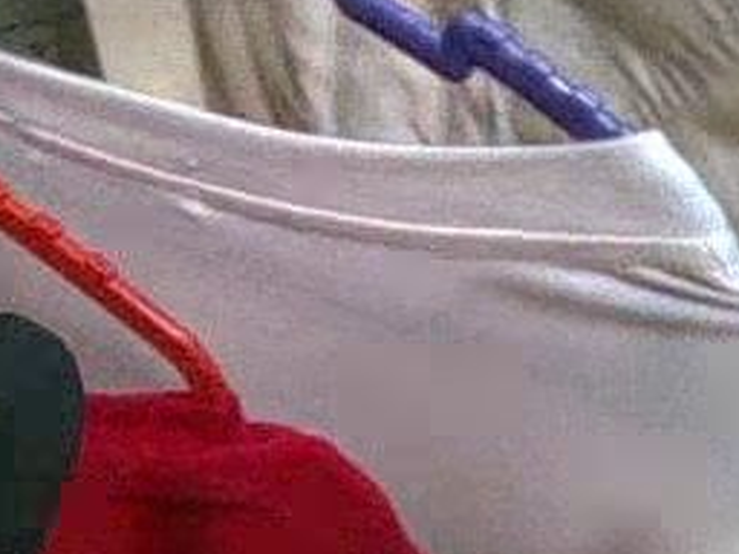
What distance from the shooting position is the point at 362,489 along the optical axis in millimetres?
207

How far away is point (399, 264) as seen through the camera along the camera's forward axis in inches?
9.06

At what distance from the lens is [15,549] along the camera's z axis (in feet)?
0.28

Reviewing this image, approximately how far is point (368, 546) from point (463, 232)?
61mm

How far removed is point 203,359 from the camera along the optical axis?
229 mm

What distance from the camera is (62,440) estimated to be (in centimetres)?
9.6

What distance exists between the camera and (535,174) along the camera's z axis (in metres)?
0.21

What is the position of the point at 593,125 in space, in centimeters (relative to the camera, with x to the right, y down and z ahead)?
(3.9, -2.7, 20.8)

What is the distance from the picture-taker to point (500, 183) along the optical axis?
0.699 ft

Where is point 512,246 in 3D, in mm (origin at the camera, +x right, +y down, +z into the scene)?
(26, -6, 219)

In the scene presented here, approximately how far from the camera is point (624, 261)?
21.1cm

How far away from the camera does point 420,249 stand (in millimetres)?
227

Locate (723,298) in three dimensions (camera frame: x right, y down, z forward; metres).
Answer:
(0.062, 0.004, 0.208)
